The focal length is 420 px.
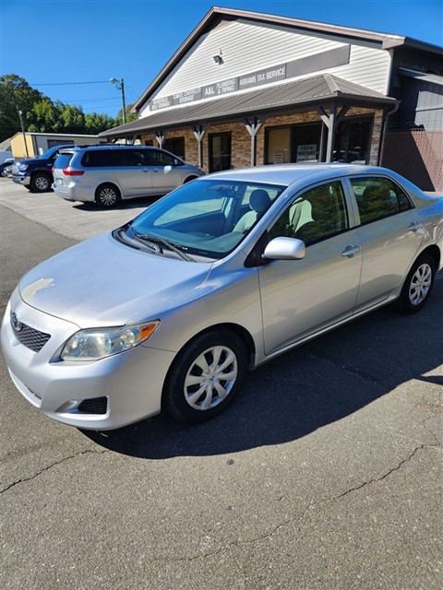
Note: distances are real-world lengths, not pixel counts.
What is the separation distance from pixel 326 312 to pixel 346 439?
3.53ft

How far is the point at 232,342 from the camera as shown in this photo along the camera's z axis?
280 cm

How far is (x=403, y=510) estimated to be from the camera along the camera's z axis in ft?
6.97

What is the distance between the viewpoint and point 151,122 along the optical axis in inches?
815

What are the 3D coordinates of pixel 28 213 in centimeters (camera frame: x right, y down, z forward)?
(-580, -245, 1259)

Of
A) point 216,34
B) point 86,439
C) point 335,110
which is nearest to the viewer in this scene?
point 86,439

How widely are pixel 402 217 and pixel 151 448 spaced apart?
122 inches

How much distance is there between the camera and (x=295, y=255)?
8.87 ft

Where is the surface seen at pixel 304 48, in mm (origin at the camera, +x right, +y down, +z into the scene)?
(2939, -8785, 14938)

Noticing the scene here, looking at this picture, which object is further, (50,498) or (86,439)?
(86,439)

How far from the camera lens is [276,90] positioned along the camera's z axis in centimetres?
1499

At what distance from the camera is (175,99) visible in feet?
72.6

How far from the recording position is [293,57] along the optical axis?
15.4 meters

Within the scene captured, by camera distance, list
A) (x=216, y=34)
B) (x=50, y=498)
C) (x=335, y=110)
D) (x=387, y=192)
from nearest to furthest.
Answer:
(x=50, y=498), (x=387, y=192), (x=335, y=110), (x=216, y=34)

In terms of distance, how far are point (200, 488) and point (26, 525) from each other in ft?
2.92

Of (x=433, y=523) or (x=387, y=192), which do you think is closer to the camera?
(x=433, y=523)

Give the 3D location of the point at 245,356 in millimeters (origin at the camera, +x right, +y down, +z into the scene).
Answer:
(172, 431, 2945)

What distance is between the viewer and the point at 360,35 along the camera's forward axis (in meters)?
12.6

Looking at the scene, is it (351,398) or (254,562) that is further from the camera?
(351,398)

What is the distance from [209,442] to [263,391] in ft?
2.21

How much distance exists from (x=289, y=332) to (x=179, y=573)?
1762 millimetres

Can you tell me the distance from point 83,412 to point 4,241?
7612 mm

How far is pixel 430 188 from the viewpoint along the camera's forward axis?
12.8 metres
